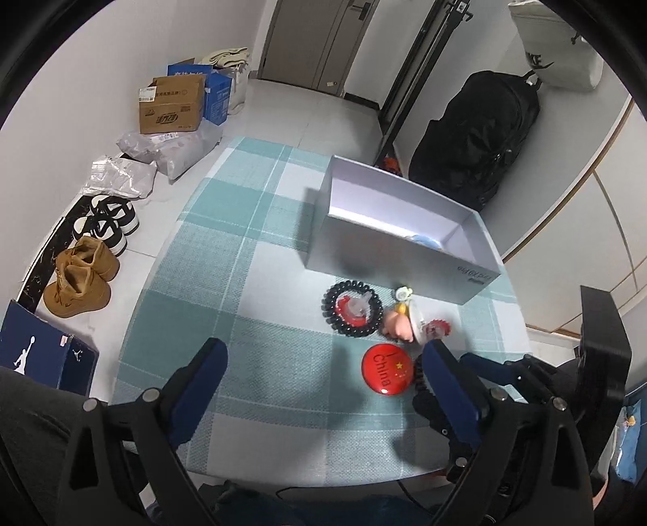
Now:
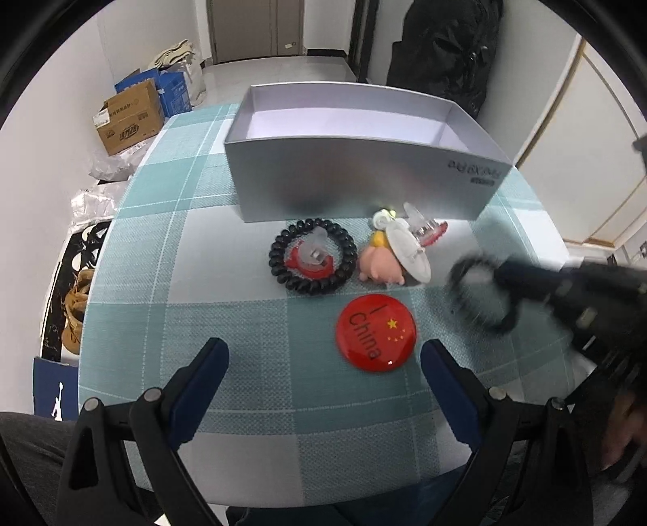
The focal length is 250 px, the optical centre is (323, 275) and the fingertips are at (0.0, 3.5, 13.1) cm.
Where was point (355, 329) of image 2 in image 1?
[376, 364]
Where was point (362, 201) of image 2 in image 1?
[391, 277]
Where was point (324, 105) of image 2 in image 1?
[378, 187]
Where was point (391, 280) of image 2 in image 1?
[405, 339]
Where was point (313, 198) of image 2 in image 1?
[361, 267]
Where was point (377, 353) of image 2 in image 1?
[387, 382]
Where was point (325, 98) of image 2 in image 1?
[381, 182]
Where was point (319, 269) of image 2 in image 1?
[359, 319]
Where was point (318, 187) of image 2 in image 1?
[366, 261]
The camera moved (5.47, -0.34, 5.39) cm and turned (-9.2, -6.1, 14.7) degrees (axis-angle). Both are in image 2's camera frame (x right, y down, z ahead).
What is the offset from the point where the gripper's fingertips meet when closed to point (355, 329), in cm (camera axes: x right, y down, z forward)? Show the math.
Same point in image 1: (376, 364)
Lens distortion: too large to triangulate
Estimated depth ~ 12.5 cm
Right of the camera = (x - centre x) * depth / focal length = (355 - 323) * 12.5 / 250 = 1.6 cm
Down from the camera = (y - centre y) * depth / focal length = (329 - 275) * 12.5 / 250 = 2.7 cm
From the fingertips = (right, down, depth) - fingertips = (1.6, 2.7, 12.5) - (0.0, 3.5, 13.1) = (1.6, -0.8, -0.6) cm
Between the fingers? yes
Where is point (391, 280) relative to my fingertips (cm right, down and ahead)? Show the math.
Same point in image 1: (405, 339)
Lens distortion: too large to triangulate
Estimated depth ~ 12.3 cm
Right of the camera = (x - centre x) * depth / focal length = (391 - 323) * 12.3 / 250 = 3.3 cm
Down from the camera = (y - centre y) * depth / focal length = (280 - 275) * 12.3 / 250 = 0.2 cm
From the fingertips = (right, down, depth) - fingertips = (3.3, 0.2, 12.3) - (0.0, 3.5, 13.1) = (3.3, -3.3, -0.8) cm
Between the fingers? no
